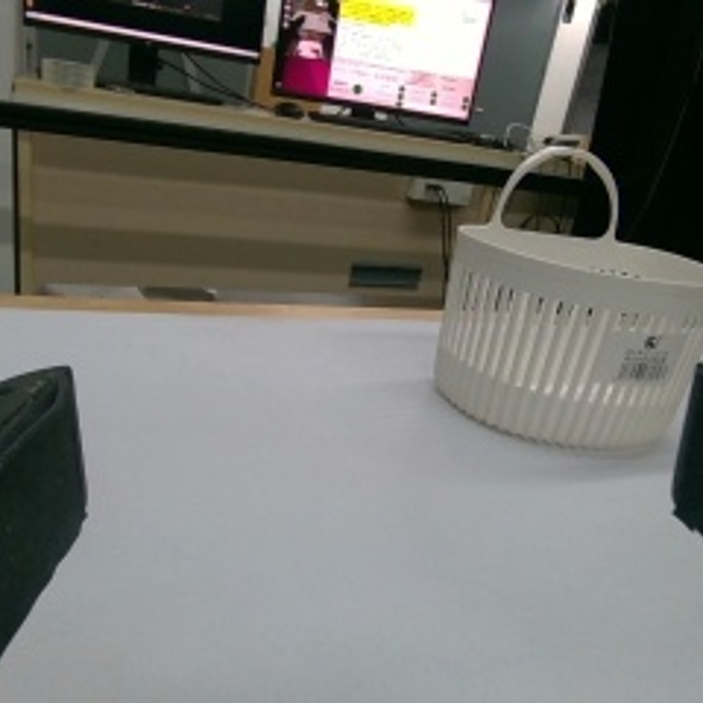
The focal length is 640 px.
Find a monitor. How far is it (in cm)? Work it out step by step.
Pixel: (373, 54)
Edges: (277, 54), (479, 62)
Span in pixels = √((479 − 277)² + (62 − 54)²) = 202 px
True span ≈ 60.1 cm
Depth = focal length × true span ÷ span in pixels = 640 × 60.1 ÷ 202 = 190.4 cm
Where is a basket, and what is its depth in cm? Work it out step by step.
Pixel: (581, 314)
Edges: (456, 252), (697, 358)
Span in pixels = √((697 − 456)² + (358 − 252)²) = 263 px
True span ≈ 14.4 cm
Depth = focal length × true span ÷ span in pixels = 640 × 14.4 ÷ 263 = 35.0 cm
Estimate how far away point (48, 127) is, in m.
1.03
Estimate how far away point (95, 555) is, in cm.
22.4
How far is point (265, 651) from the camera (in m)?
0.20
